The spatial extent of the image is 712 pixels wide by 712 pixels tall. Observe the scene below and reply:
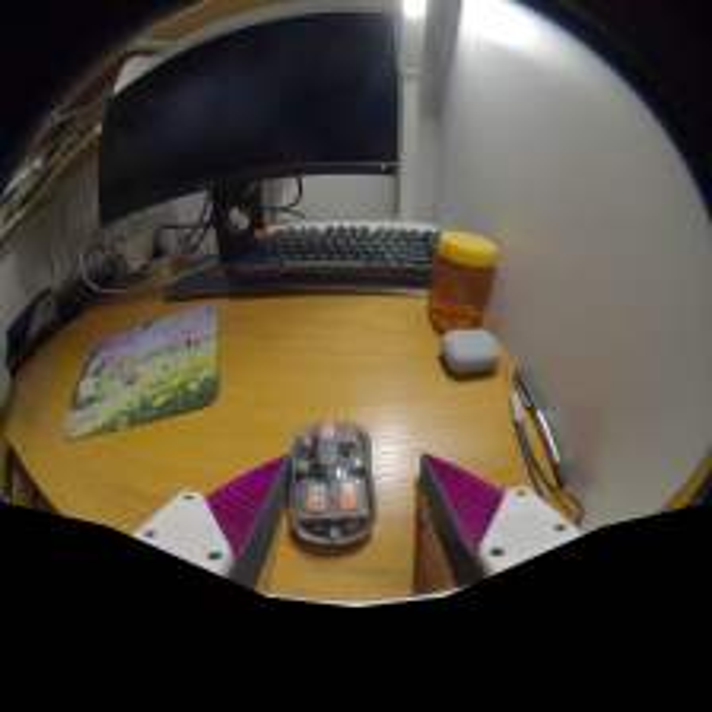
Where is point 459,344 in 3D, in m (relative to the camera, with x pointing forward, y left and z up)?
(0.281, -0.109, 0.011)

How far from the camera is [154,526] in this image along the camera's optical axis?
0.215 feet

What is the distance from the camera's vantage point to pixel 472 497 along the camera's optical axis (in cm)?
10.4

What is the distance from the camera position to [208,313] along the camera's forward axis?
374mm

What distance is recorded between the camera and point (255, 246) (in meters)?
0.41

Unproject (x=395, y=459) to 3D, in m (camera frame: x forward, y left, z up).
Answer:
(0.216, -0.032, -0.086)

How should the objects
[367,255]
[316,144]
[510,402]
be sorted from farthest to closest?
1. [367,255]
2. [316,144]
3. [510,402]

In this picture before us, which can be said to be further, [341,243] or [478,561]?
[341,243]

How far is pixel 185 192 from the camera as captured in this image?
31.3 cm

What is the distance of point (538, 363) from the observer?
24.8 cm

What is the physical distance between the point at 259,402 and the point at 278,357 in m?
0.07

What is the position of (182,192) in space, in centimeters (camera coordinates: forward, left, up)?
(31.2, 27.2, 25.5)

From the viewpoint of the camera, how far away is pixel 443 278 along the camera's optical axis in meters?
0.32

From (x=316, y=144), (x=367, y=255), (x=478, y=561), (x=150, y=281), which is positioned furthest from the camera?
(x=150, y=281)

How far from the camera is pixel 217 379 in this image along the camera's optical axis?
27.4cm

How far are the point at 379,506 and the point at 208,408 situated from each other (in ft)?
0.62

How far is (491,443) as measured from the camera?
0.739 feet

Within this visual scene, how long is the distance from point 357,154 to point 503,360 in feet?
1.09

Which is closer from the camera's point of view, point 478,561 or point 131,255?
point 478,561

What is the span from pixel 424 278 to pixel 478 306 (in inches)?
4.37

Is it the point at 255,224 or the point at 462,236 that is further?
the point at 255,224

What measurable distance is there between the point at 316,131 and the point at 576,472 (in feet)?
1.61

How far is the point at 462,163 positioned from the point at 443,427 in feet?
1.39
